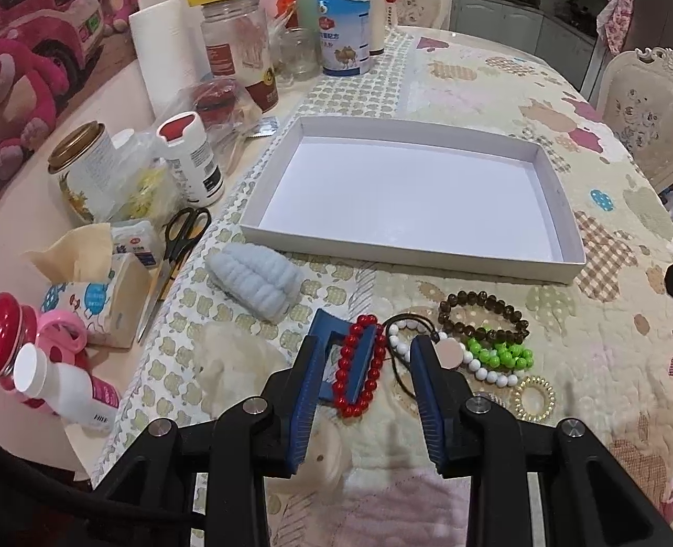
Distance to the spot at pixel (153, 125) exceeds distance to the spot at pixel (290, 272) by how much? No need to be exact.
55 millimetres farther.

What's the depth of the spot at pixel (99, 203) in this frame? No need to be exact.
Approximately 277 millimetres.

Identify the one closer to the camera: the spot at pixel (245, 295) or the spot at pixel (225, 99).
Pretty sure it's the spot at pixel (245, 295).

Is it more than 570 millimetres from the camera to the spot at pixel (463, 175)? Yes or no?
No.

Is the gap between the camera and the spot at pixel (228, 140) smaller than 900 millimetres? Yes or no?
Yes.

